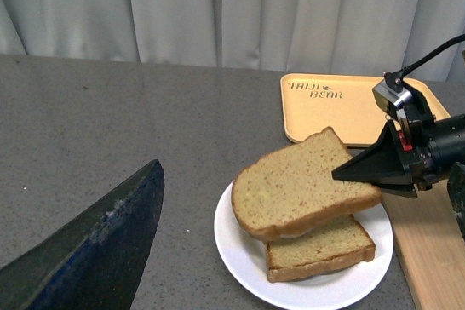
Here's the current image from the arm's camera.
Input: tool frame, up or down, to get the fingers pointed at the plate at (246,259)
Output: Down
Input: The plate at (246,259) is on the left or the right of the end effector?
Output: Left
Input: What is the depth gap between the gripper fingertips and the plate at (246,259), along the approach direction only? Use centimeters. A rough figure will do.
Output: ~14 centimeters
